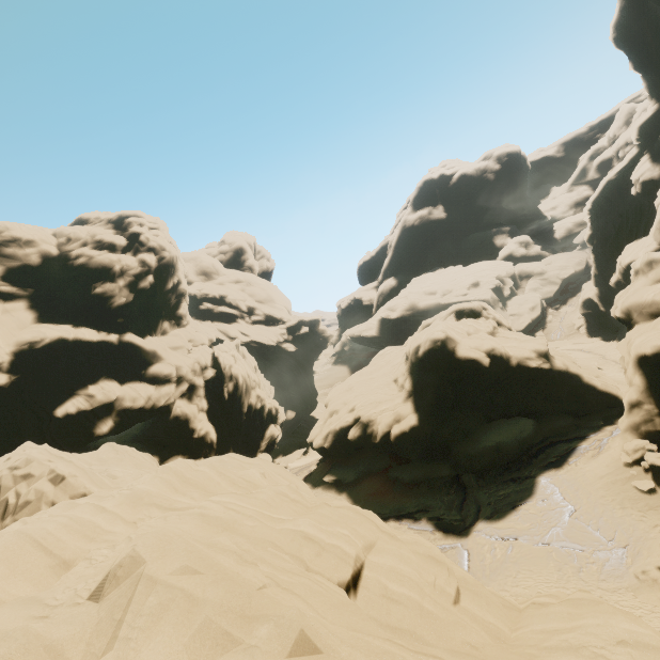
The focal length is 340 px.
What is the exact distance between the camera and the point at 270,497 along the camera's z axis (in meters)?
11.4

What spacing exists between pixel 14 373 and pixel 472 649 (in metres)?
36.3

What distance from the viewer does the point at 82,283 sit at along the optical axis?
118 feet

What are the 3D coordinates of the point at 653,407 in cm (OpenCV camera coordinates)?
(1991, 477, 2083)

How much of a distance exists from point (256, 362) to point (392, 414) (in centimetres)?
2838

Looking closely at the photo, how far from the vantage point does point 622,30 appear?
37.0m

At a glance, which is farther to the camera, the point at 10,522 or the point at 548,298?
the point at 548,298

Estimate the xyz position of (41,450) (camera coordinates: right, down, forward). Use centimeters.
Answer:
(-1634, 680, 1963)

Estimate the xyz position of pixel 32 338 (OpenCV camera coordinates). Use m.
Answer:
(-26.07, 0.70, 30.34)

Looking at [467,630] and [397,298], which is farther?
[397,298]

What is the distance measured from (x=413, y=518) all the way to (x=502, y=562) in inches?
288

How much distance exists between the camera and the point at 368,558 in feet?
32.9

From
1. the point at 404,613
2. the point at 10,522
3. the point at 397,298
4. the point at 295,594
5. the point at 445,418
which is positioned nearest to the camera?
the point at 295,594

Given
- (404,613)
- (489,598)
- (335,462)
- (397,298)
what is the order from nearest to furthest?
(404,613) → (489,598) → (335,462) → (397,298)

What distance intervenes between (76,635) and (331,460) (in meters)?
33.9

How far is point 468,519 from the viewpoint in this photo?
2249cm

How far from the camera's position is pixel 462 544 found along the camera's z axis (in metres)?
20.7

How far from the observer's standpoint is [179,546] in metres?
5.49

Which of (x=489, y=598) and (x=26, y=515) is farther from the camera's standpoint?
(x=26, y=515)

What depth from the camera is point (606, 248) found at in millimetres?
43932

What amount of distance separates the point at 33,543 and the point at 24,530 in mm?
561

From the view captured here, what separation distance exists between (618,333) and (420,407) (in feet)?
113

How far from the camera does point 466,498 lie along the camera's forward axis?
2457 cm
